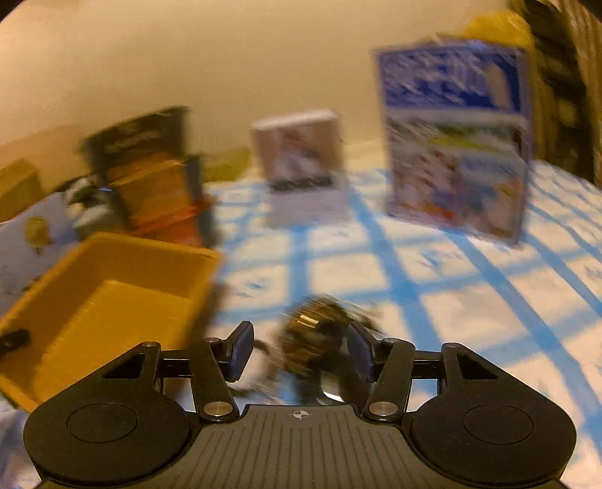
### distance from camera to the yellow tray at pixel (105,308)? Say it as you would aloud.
thirty-one centimetres

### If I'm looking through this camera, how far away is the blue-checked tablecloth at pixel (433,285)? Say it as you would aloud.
twenty-nine centimetres

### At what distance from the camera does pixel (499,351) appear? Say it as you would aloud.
nineteen centimetres

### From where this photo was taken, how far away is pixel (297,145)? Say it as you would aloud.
forty-two centimetres

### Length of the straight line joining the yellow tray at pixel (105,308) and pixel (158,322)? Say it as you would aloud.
nine centimetres

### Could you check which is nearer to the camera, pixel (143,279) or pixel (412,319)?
pixel (412,319)

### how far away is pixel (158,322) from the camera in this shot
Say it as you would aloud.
thirty-one centimetres

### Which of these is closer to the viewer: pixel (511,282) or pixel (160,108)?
pixel (511,282)

